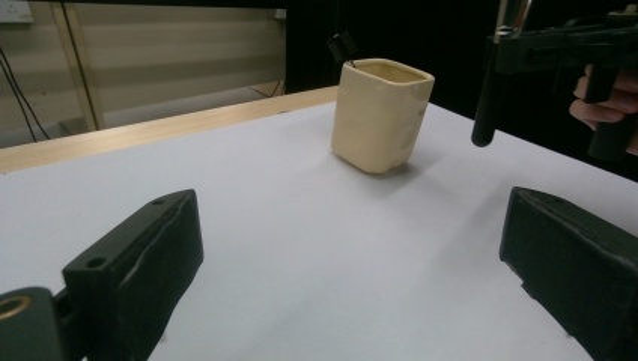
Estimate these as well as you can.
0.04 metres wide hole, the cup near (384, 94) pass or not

no

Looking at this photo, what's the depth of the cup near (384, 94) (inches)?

12.5 inches

